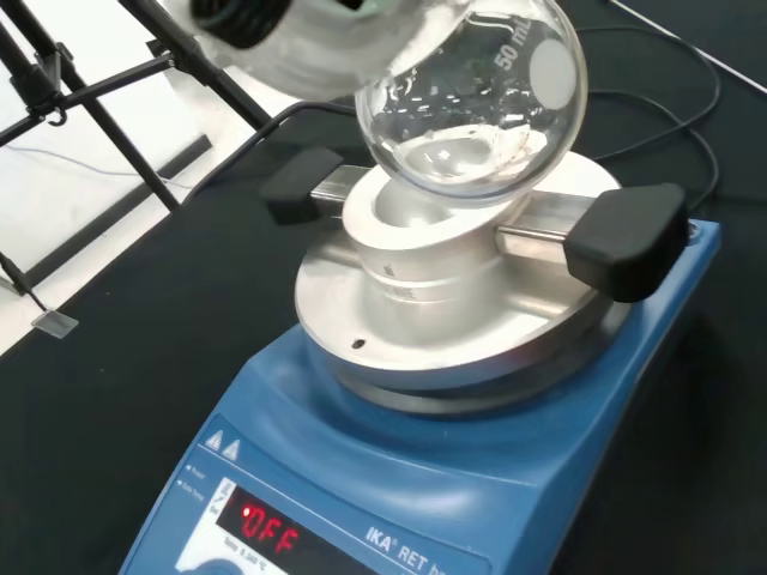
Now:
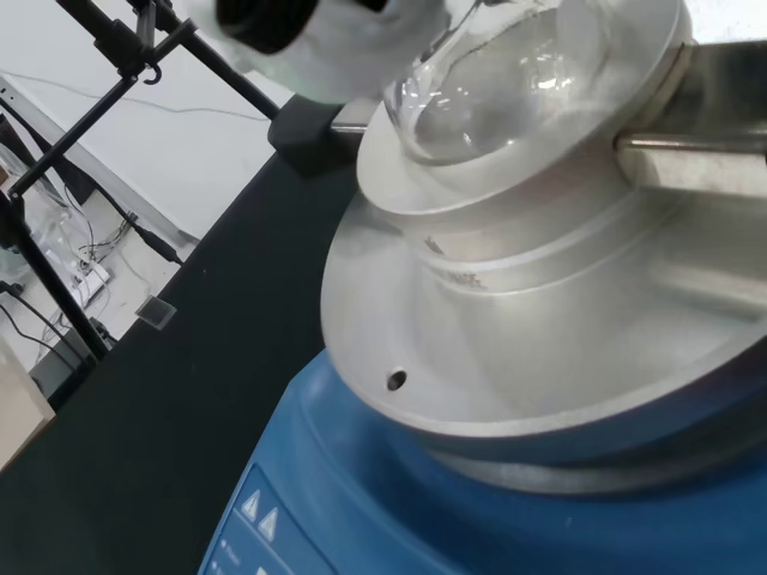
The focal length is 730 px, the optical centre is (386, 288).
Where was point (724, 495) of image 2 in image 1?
[526, 416]
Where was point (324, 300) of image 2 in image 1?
[299, 300]
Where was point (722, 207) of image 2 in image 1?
[540, 268]
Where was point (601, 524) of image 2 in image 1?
[462, 432]
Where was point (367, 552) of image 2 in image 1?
[316, 455]
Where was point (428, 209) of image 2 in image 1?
[396, 247]
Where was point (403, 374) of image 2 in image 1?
[362, 341]
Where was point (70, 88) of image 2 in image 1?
out of view
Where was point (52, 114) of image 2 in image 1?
out of view
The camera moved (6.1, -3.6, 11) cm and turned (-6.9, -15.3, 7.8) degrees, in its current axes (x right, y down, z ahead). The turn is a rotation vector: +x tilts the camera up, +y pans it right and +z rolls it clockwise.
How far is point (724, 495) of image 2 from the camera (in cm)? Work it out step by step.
Match in image 1: (526, 416)
Lens distortion: small
Corrected for the turn = (526, 416) rotated by (6.9, 15.3, -7.8) degrees = (753, 299)
Parallax in y = 299 − 495 = -196 px
Pixels from centre = 299 − 288 = 11 px
Depth = (focal length × move down − pixels from centre × move ahead) ÷ parallax = (730 × (-3.6) − 11 × 11) ÷ (-196) = (-2628 − 121) ÷ (-196) = -2749 ÷ (-196) = 14.0 cm
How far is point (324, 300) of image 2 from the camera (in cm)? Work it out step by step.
Match in image 1: (299, 300)
Lens distortion: small
Corrected for the turn = (299, 300) rotated by (6.9, 15.3, -7.8) degrees = (491, 210)
Parallax in x = 491 − 324 = 167 px
Pixels from centre = 491 − 386 = 105 px
Depth = (focal length × move right − pixels from centre × move ahead) ÷ parallax = (730 × 6.1 − 105 × 11) ÷ 167 = (4453 − 1155) ÷ 167 = 3298 ÷ 167 = 19.7 cm
